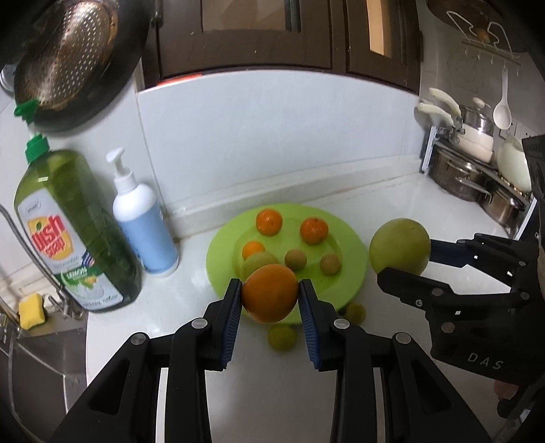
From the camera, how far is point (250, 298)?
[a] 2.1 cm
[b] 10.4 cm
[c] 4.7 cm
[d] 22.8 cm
b
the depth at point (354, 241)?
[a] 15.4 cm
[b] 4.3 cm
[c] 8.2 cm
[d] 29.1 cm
d
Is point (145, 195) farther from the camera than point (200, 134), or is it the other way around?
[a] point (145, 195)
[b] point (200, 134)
b
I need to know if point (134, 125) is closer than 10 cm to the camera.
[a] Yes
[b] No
b
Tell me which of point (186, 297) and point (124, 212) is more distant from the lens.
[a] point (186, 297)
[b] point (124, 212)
a
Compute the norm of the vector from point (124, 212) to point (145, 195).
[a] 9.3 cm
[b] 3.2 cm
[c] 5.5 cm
b
